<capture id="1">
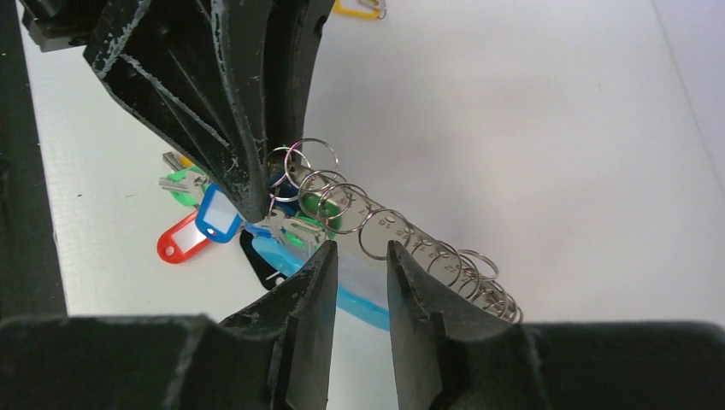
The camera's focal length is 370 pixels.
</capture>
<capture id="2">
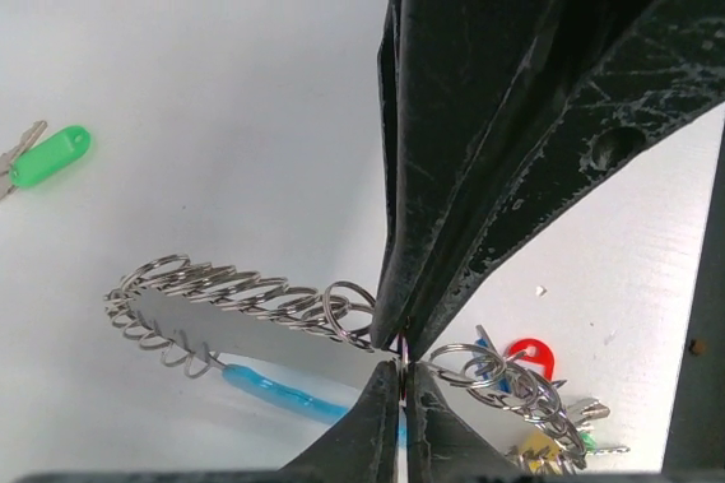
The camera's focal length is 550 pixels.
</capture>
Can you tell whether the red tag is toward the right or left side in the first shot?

left

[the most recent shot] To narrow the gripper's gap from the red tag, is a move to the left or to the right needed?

right

